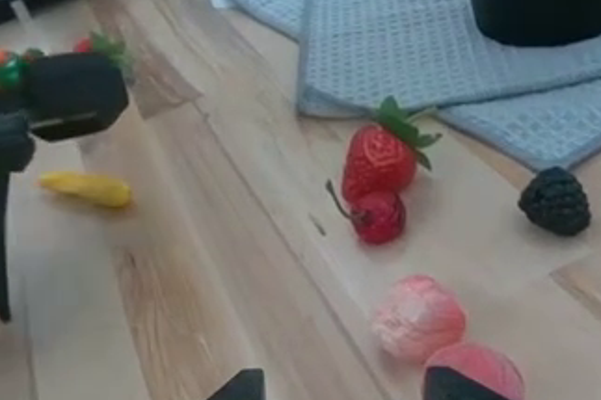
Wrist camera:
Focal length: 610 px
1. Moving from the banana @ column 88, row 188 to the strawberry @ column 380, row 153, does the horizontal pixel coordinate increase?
Yes
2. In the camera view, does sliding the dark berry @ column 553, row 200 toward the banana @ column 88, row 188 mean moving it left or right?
Left
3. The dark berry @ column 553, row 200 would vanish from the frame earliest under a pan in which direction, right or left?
Left
